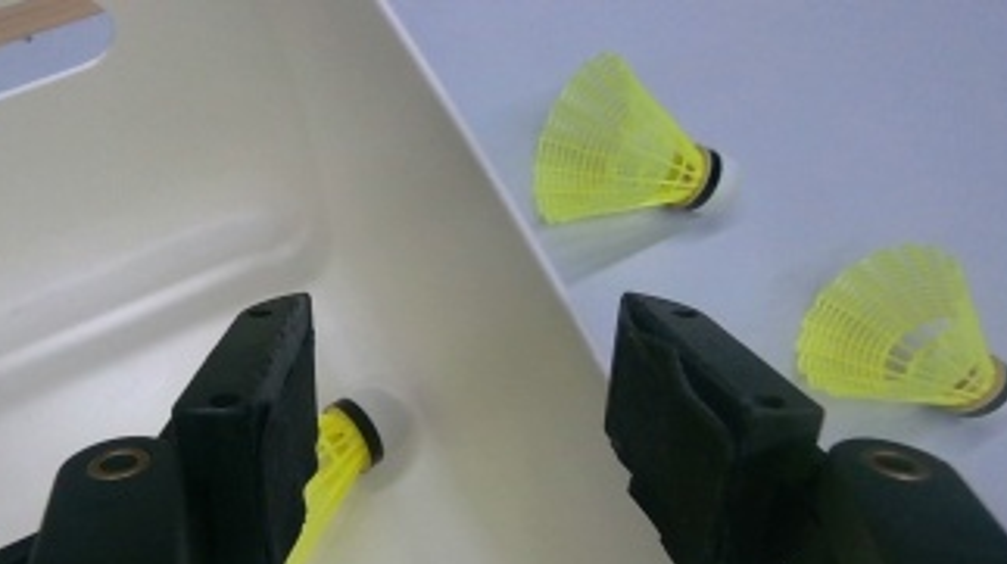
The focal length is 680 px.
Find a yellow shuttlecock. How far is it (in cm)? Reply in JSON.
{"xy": [893, 344], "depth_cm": 26.9}
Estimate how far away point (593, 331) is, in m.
0.277
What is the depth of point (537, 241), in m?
0.286
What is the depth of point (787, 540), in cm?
8.0
